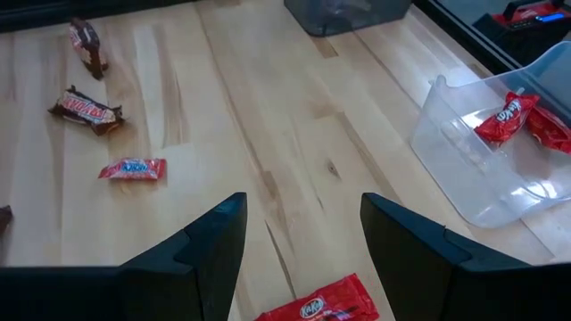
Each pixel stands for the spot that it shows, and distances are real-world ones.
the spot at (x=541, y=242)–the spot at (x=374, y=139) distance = 17.8 cm
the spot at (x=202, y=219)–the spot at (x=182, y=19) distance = 45.4 cm
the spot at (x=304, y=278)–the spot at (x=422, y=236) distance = 18.7 cm
